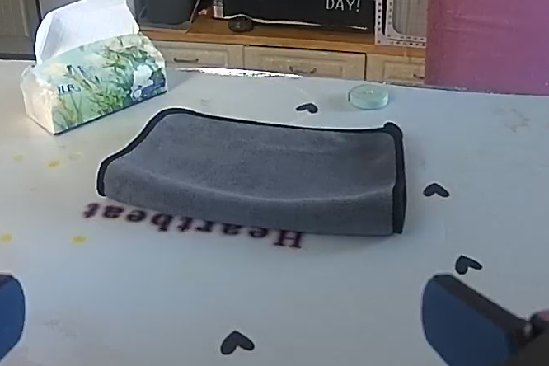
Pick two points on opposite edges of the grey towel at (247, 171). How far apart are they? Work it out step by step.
Actual span ≈ 30.6 cm
Edge pixels: (104, 161), (404, 182)
Span in the image = √((404 - 104)² + (182 - 161)²) = 301 px
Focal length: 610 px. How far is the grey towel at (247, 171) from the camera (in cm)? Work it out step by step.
Distance from the camera = focal length × actual span / span in the image = 610 × 30.6 / 301 = 62.0 cm
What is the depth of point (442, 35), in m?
1.80
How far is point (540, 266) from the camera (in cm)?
49.6
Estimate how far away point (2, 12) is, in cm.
271.3
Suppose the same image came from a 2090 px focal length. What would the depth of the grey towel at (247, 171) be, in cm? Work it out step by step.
Distance from the camera = focal length × actual span / span in the image = 2090 × 30.6 / 301 = 212.5 cm
